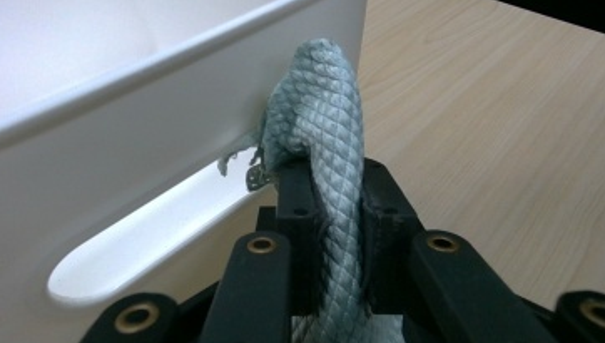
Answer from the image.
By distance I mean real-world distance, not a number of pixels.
| measured distance pixel (427, 40) to pixel (378, 221) | 31.8 cm |
| measured distance pixel (570, 62) to pixel (478, 159) | 16.3 cm |
| measured distance pixel (89, 29) to pixel (279, 337) | 31.2 cm |
| estimated depth of pixel (279, 337) | 5.0 cm |
| depth reading for pixel (378, 221) | 7.7 cm |
| pixel (478, 159) or pixel (570, 62) farther away | pixel (570, 62) |
| pixel (89, 29) distance from lens | 27.9 cm |
| pixel (453, 278) range from camera | 6.1 cm |
